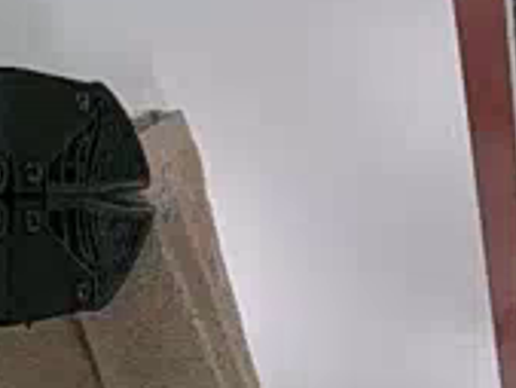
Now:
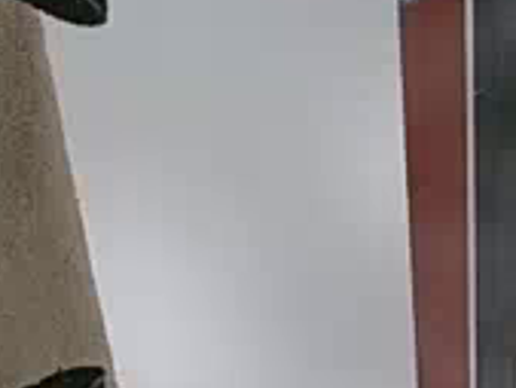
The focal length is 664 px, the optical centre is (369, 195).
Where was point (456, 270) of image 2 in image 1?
[507, 184]
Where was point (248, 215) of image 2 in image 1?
[326, 172]
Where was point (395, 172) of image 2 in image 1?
[455, 109]
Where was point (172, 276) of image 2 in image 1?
[266, 238]
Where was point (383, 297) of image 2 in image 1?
[453, 231]
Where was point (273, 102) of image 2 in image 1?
[337, 60]
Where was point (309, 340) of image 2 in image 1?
[391, 280]
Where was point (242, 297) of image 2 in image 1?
[328, 249]
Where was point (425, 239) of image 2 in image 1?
[475, 156]
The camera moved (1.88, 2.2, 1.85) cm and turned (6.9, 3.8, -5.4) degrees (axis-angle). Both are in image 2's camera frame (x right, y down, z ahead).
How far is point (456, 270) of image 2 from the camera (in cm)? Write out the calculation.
Match in image 1: (507, 184)
Lens distortion: small
With the camera's turn undone = (507, 184) rotated by (-6.9, -3.8, 5.4) degrees = (459, 275)
Parallax in y = 275 - 270 = 5 px, too small to triangulate
Depth ≈ 334.0 cm
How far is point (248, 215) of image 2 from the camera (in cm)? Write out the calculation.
Match in image 1: (326, 172)
Lens distortion: small
With the camera's turn undone = (326, 172) rotated by (-6.9, -3.8, 5.4) degrees = (280, 246)
Parallax in x = 280 - 248 = 32 px
Pixels from centre = 280 - 369 = -89 px
Depth = (focal length × move right - pixels from centre × move ahead) / parallax = (664 × 1.88 - (-89) × 1.85) / 32 = (1248.32 - (-164.65)) / 32 = 1412.97 / 32 = 44.2 cm
